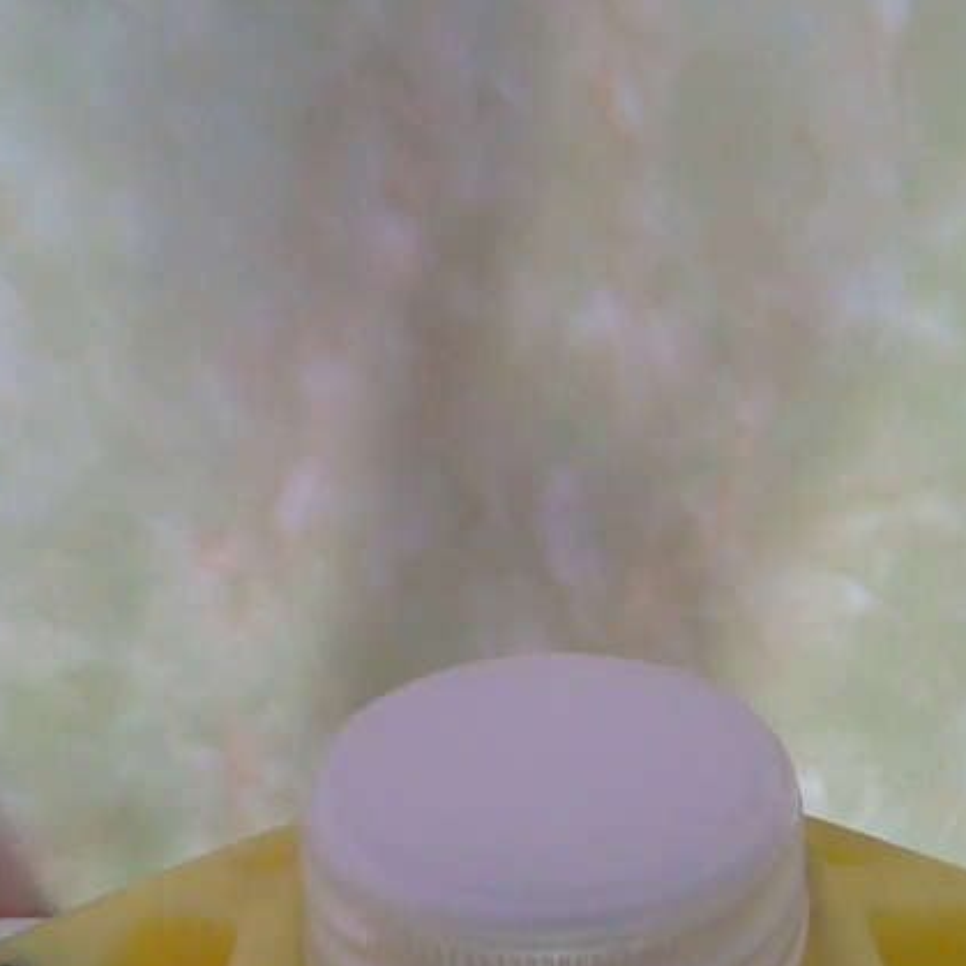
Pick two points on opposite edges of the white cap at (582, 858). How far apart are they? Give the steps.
Physical size ≈ 3.4 cm
Endpoints: (305, 858), (801, 858)
Size in pixels = 801 - 305 = 496 px
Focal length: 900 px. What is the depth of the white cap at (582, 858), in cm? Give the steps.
Distance = focal length × physical size / size in pixels = 900 × 3.4 / 496 = 6.2 cm
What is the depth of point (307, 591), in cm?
17.4
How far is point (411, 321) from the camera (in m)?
0.156
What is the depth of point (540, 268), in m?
0.147
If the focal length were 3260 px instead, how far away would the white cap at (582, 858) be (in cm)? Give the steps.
Distance = focal length × physical size / size in pixels = 3260 × 3.4 / 496 = 22.3 cm
